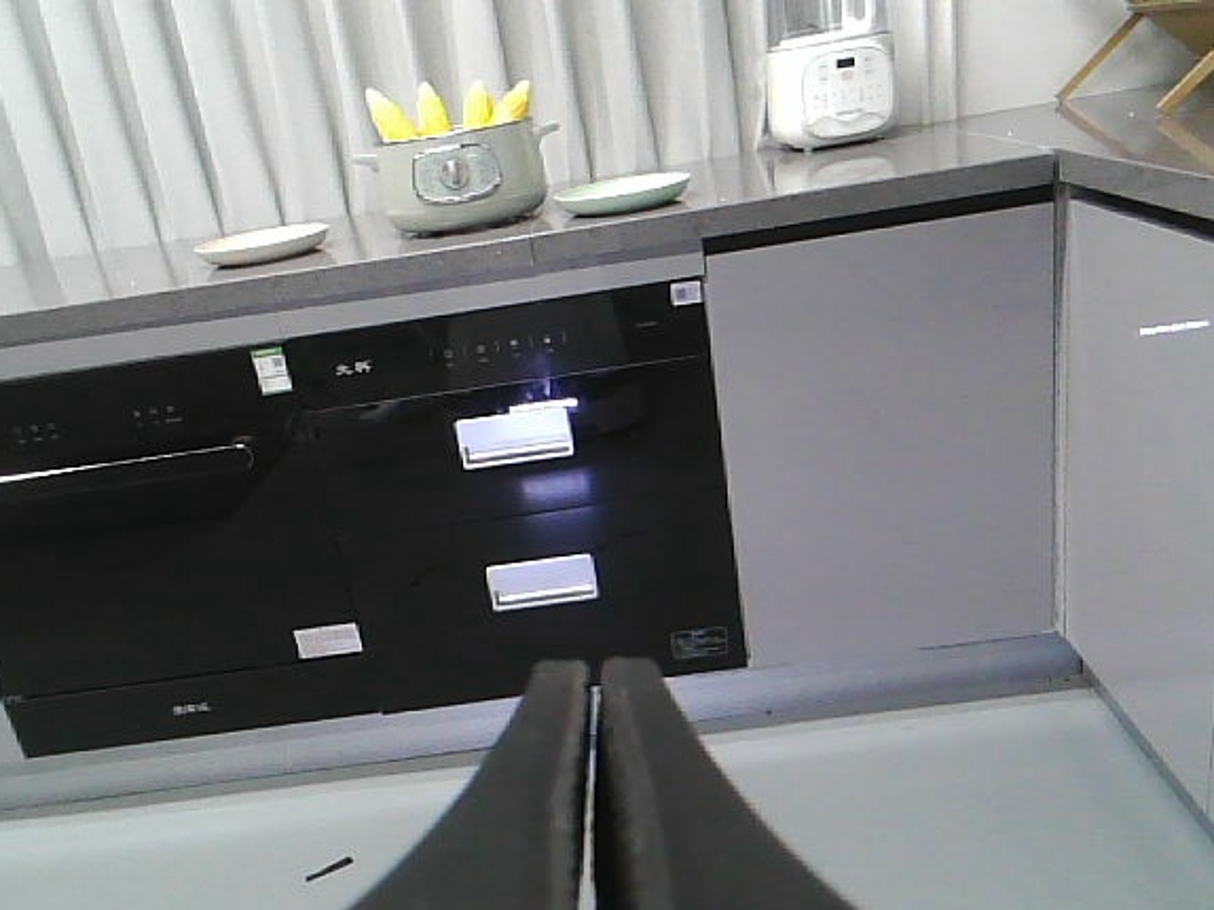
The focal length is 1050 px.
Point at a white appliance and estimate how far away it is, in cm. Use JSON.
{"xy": [830, 58], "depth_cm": 169.9}
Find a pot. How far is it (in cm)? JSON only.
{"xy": [466, 178], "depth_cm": 144.5}
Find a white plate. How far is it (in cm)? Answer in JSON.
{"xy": [265, 244], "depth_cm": 149.8}
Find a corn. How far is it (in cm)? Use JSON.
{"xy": [392, 121], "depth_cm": 154.0}
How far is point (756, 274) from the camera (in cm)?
141.2
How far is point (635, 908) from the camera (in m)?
0.075
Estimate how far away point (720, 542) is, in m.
1.568
